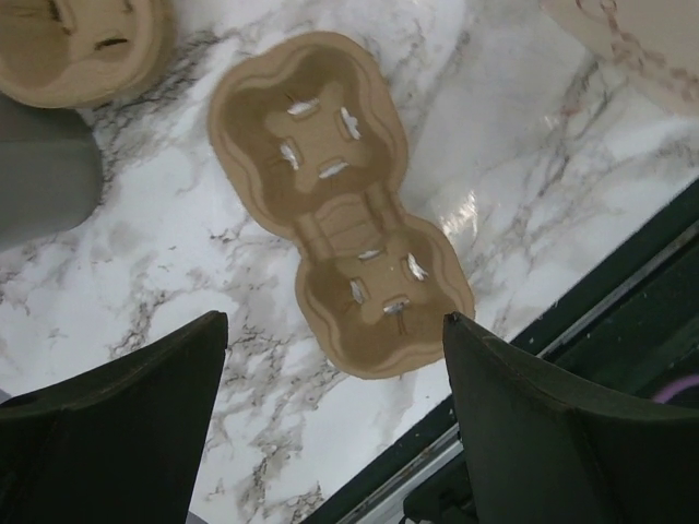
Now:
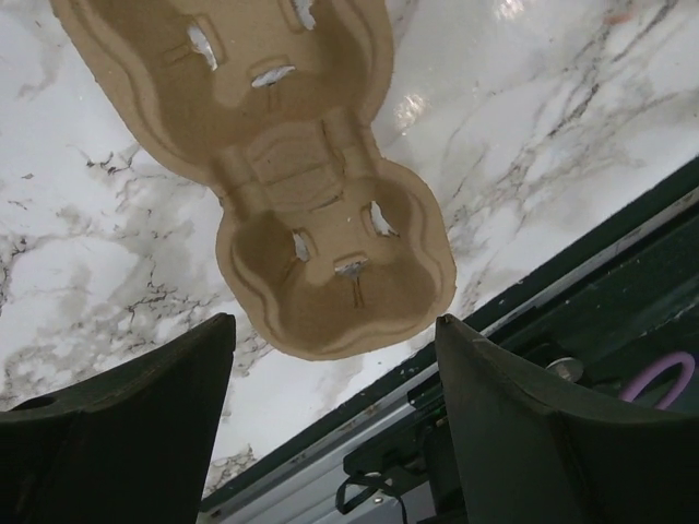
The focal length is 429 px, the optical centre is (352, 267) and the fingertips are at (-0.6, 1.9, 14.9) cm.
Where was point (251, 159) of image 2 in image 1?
[319, 220]
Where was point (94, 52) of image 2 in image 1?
[228, 162]
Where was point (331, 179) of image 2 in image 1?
[373, 230]
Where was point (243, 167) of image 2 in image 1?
[313, 227]
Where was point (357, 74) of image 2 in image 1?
[386, 161]
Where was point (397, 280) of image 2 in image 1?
[431, 314]
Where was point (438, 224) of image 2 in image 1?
[453, 259]
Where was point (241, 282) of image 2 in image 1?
[312, 310]
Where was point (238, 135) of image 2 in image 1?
[311, 206]
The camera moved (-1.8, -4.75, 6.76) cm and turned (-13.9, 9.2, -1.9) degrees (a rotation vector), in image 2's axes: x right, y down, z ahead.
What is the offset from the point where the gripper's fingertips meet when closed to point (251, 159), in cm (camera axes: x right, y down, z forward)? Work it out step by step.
Match in image 1: (319, 220)
Lens distortion: small
With the camera's turn undone = (319, 220) rotated by (13.9, -9.2, 1.9) degrees = (247, 104)
Shift in y = 104 - 159 = -55 px
Pixels from centre = 104 - 267 = -163 px
Depth = (focal length * move down - pixels from centre * move ahead) / shift = (429 * (-4.75) - (-163) * 6.76) / (-55) = (-2037.75 - (-1101.88)) / (-55) = -935.87 / (-55) = 17.0 cm
Right of the camera = (x - centre x) * depth / focal length = (251 - 352) * 17.0 / 429 = -4.0 cm
Down from the camera = (y - centre y) * depth / focal length = (159 - 267) * 17.0 / 429 = -4.3 cm
From the fingertips = (right, down, depth) - fingertips = (-4.0, -4.3, 17.0) - (-0.6, 1.9, 14.9) = (-3.4, -6.2, 2.1) cm
Between the fingers? no
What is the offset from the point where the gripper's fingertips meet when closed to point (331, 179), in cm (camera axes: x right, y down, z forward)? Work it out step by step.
Match in image 1: (373, 230)
Lens distortion: small
With the camera's turn undone = (373, 230) rotated by (13.9, -9.2, 1.9) degrees = (306, 120)
Shift in y = 120 - 179 = -59 px
Pixels from centre = 120 - 267 = -147 px
Depth = (focal length * move down - pixels from centre * move ahead) / shift = (429 * (-4.75) - (-147) * 6.76) / (-59) = (-2037.75 - (-993.72)) / (-59) = -1044.03 / (-59) = 17.7 cm
Right of the camera = (x - centre x) * depth / focal length = (331 - 352) * 17.7 / 429 = -0.9 cm
Down from the camera = (y - centre y) * depth / focal length = (179 - 267) * 17.7 / 429 = -3.6 cm
From the fingertips = (right, down, depth) - fingertips = (-0.9, -3.6, 17.7) - (-0.6, 1.9, 14.9) = (-0.3, -5.5, 2.8) cm
Between the fingers? no
